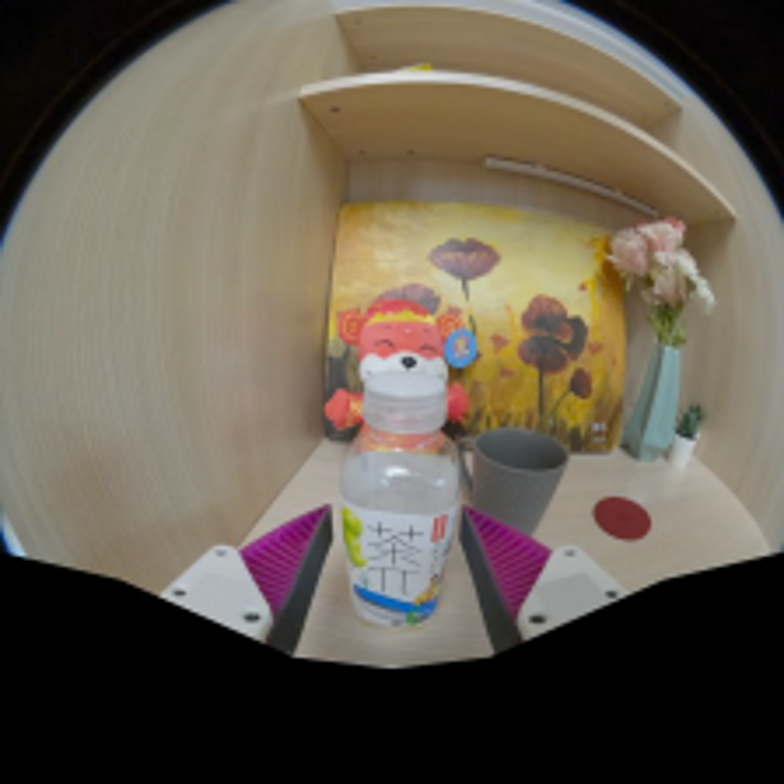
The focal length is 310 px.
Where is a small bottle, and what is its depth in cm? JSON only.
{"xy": [400, 481], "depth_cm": 13.5}
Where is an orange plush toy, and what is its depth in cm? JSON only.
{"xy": [397, 337], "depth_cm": 35.7}
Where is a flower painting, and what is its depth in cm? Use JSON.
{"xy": [540, 299], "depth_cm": 42.2}
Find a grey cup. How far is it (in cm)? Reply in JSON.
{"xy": [519, 456], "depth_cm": 28.8}
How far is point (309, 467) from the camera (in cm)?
40.8
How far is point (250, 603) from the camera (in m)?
0.065
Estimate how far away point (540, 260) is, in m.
0.418
